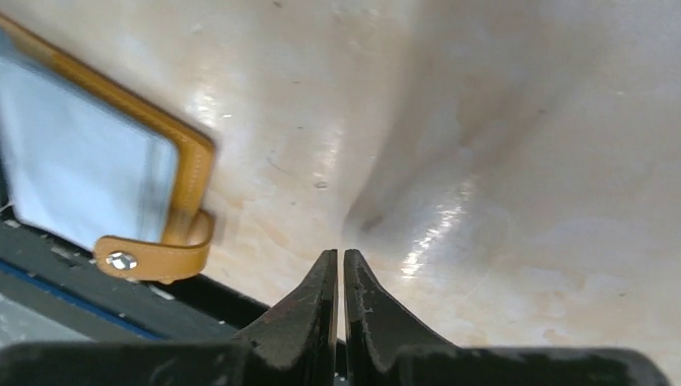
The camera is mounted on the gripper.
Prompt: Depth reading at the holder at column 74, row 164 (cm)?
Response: 16.1 cm.

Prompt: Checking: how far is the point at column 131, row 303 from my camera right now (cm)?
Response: 26.4 cm.

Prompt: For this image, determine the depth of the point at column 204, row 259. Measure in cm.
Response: 17.8 cm.

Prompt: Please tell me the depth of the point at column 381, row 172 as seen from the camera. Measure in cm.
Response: 13.0 cm.

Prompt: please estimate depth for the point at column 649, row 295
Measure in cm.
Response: 12.7 cm.

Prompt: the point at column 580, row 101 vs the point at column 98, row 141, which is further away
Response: The point at column 98, row 141.

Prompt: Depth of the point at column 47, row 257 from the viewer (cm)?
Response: 26.0 cm.

